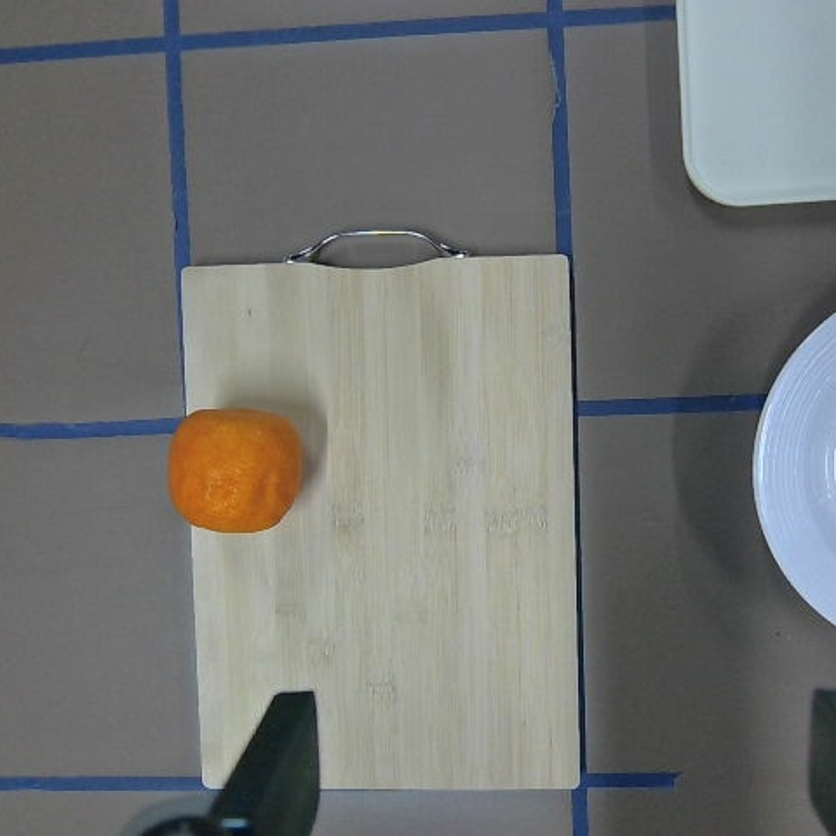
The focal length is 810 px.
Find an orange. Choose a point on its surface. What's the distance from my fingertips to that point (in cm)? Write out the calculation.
Where the fingertips would meet: at (556, 710), depth ~ 16.0 cm
Orange: at (235, 460), depth ~ 43.9 cm
Ahead = object depth - fingertip depth = 43.9 - 16.0 = 27.9 cm
Right of the fingertips ~ -15.3 cm
Down from the fingertips ~ -3.6 cm
Distance = sqrt(ahead**2 + right**2 + down**2) = sqrt(27.9**2 + (-15.3)**2 + (-3.6)**2) = 32.0 cm
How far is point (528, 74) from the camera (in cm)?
50.0
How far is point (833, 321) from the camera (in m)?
0.47
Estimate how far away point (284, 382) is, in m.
0.51
